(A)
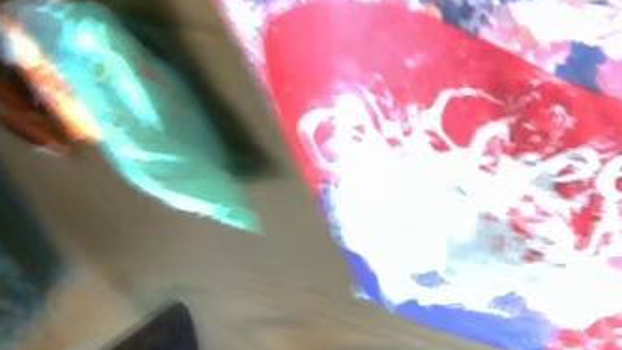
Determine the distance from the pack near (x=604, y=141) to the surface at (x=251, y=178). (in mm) 227mm
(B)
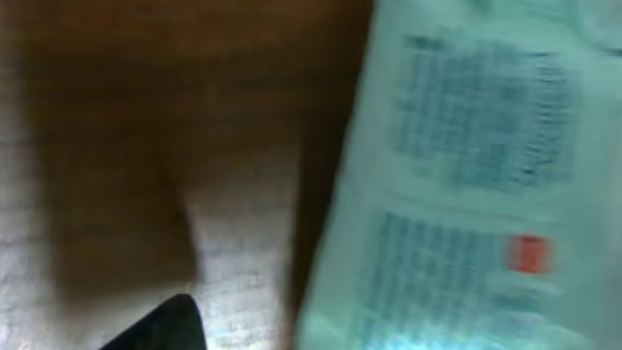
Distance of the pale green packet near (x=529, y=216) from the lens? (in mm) 92mm
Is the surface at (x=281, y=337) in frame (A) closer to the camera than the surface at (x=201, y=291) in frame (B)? No
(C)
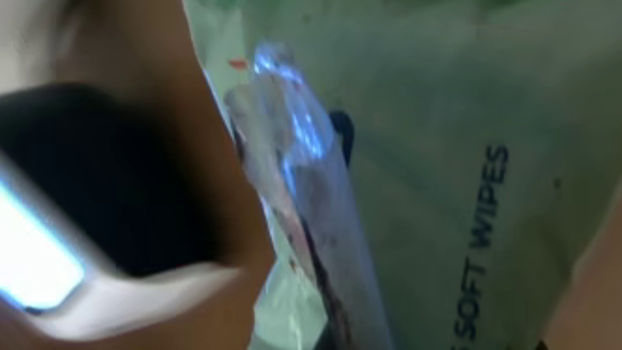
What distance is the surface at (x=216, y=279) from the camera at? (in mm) 307mm
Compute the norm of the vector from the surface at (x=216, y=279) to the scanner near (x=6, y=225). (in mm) 91mm
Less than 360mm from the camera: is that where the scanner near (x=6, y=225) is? Yes
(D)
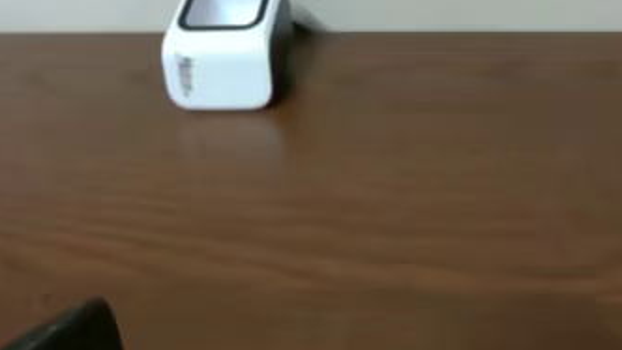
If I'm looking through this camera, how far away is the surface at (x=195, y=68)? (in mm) 497mm
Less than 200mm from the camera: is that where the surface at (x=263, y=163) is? No
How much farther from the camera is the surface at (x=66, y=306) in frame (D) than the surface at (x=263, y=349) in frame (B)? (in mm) 240mm
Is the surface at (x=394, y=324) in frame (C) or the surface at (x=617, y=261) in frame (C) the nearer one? The surface at (x=394, y=324) in frame (C)
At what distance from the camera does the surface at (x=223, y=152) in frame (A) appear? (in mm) 307mm
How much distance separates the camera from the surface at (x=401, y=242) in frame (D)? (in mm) 360mm
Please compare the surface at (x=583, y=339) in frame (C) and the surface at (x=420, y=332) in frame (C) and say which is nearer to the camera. The surface at (x=420, y=332) in frame (C)
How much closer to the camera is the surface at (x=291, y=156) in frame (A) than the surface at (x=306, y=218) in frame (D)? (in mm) 122mm
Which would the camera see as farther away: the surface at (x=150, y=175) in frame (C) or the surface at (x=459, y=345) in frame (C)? The surface at (x=150, y=175) in frame (C)
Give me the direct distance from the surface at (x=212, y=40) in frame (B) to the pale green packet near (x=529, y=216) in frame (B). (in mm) 59mm
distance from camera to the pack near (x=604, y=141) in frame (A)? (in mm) 90mm
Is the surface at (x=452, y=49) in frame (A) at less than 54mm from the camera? No
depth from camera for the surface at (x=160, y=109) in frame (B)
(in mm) 106mm
